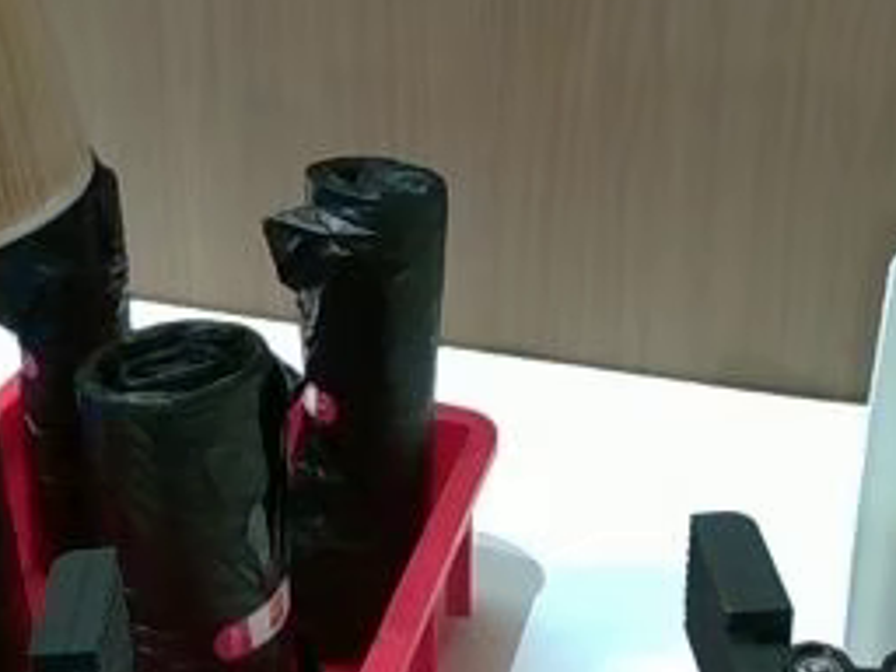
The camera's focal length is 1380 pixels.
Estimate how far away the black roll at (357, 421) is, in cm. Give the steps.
True size ≈ 16.4 cm
Endpoints: (357, 159), (357, 656)
Size in the image = 656 - 159 = 497 px
Depth = focal length · true size / size in the image = 1380 · 16.4 / 497 = 45.5 cm
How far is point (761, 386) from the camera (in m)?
0.626
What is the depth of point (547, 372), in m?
0.647
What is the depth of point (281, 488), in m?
0.343
